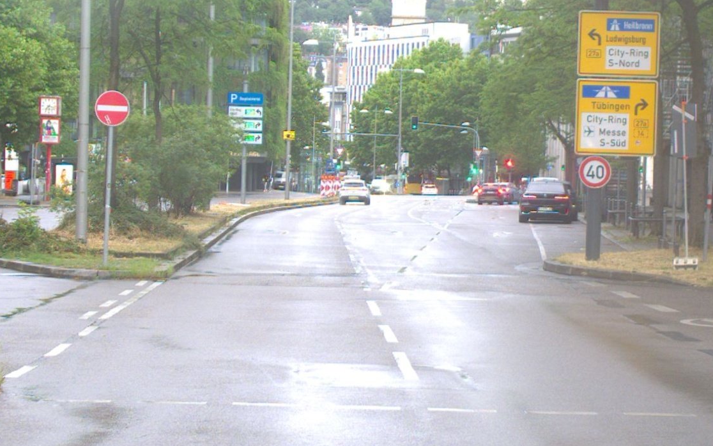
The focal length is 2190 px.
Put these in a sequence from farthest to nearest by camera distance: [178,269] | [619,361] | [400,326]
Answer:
[178,269]
[400,326]
[619,361]

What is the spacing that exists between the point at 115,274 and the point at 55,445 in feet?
77.1

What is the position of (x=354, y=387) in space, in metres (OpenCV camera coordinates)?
(-0.01, 1.30, 17.43)

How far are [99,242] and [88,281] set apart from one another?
688 centimetres

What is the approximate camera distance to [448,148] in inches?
1619

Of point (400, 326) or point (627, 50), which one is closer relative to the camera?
point (400, 326)

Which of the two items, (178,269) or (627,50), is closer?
(178,269)

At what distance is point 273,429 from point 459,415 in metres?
1.80

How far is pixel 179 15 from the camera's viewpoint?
189ft

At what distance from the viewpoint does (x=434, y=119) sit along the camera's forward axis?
4136cm

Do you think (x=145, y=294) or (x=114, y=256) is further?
(x=114, y=256)

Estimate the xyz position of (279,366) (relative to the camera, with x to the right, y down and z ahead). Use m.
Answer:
(-0.68, 1.26, 19.24)

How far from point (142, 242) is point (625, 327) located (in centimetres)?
1937

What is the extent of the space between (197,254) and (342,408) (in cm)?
2729

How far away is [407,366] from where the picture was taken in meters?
19.4

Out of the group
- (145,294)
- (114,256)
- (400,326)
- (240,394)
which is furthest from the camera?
(114,256)

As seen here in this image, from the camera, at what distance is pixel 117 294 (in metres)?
31.2

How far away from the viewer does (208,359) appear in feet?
65.2

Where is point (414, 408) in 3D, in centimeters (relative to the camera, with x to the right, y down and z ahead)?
(42, 132, 1578)

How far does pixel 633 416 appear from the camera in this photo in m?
15.6

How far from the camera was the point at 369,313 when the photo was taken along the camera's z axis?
27.6 meters

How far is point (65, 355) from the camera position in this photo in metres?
20.3

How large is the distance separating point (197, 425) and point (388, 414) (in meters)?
1.52
